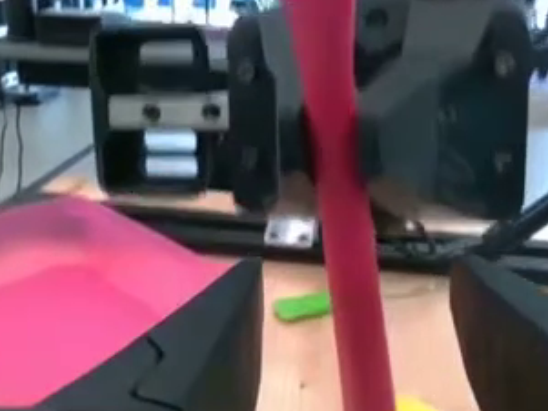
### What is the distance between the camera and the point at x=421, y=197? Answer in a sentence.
In camera coordinates, the point at x=421, y=197 has a depth of 124 millimetres.

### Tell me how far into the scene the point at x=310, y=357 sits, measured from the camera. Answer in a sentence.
The point at x=310, y=357 has a depth from the camera of 470 millimetres.

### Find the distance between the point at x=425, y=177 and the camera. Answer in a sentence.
The distance from the camera to the point at x=425, y=177 is 123 millimetres.

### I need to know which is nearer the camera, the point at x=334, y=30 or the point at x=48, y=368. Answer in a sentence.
Checking the point at x=334, y=30 against the point at x=48, y=368, the one with less depth is the point at x=334, y=30.

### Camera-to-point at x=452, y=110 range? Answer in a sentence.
The z-distance from the camera to the point at x=452, y=110 is 149 millimetres.

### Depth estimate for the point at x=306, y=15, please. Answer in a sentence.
The point at x=306, y=15 lies at roughly 94 millimetres from the camera.

